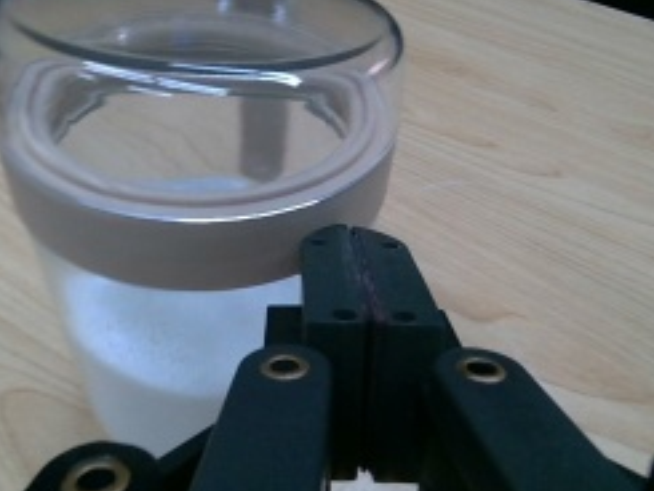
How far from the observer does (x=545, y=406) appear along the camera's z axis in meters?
0.066

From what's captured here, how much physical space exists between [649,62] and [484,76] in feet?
0.389

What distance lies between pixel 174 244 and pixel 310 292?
0.083ft

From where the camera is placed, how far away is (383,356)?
3.09 inches

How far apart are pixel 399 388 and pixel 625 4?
5.616 ft

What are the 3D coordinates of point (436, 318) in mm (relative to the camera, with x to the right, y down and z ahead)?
(15, 10, 80)

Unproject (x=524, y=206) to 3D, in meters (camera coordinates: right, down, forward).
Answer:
(0.084, -0.016, 0.253)

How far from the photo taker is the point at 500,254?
0.751ft

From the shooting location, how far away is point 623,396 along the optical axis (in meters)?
0.187

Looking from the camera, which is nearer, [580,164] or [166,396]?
[166,396]

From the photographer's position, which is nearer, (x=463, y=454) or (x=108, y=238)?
(x=463, y=454)

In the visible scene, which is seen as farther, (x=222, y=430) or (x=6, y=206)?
(x=6, y=206)

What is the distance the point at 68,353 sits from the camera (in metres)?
0.175

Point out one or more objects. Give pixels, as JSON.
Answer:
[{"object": "brown band", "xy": [196, 222]}, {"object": "clear lid", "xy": [190, 17]}]

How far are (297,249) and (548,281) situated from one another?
0.145 m

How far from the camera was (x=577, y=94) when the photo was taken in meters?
0.332

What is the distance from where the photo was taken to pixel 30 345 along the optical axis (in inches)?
6.91

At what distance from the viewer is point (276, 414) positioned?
0.064 metres
